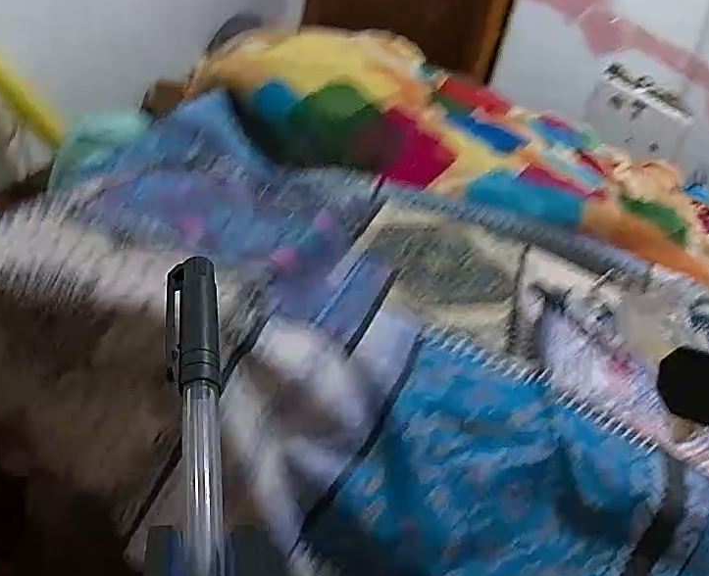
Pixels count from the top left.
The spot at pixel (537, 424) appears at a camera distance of 0.441 m.
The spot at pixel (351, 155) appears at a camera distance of 0.862 m.
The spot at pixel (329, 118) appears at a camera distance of 0.857 m.
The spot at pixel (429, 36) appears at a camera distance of 2.806 m.
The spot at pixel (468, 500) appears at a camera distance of 0.398 m.
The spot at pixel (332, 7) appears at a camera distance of 2.833 m.
